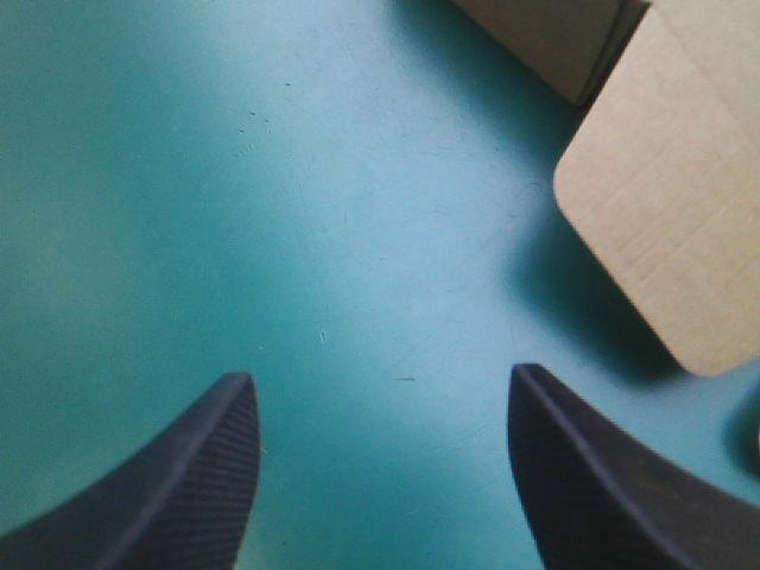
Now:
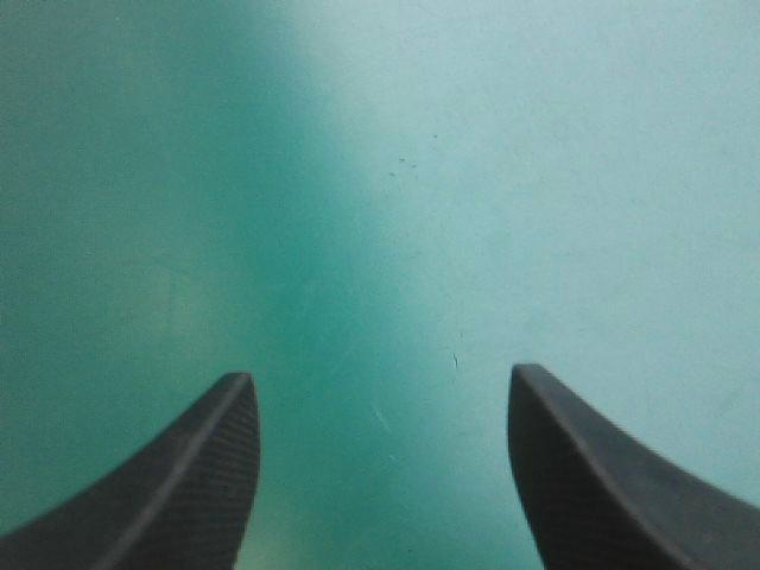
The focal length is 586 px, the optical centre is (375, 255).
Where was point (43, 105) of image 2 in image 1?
out of view
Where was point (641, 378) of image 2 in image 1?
[507, 334]
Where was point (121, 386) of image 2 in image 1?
out of view
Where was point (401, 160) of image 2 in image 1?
[254, 115]
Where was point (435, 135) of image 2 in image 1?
[289, 84]
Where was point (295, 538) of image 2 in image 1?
hidden
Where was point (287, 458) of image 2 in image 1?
hidden
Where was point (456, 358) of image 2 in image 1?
[325, 331]
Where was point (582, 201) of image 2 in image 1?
[446, 152]
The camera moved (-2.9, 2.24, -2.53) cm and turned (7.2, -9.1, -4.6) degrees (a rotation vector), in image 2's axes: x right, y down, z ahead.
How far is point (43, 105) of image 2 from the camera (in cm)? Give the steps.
Same point in image 1: out of view, so can't triangulate
Depth by eye ≈ 49.9 cm
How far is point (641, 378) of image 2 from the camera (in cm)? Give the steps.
Same point in image 1: (507, 334)
Lens distortion: small
Corrected for the turn = (507, 334) rotated by (-7.2, 9.1, 4.6) degrees = (604, 432)
Parallax in y = 432 − 378 = 54 px
Pixels from centre = 432 − 255 = 177 px
Depth = (focal length × move down − pixels from centre × move ahead) / parallax = (586 × 2.24 − 177 × (-2.53)) / 54 = (1312.64 − (-447.81)) / 54 = 1760.45 / 54 = 32.6 cm
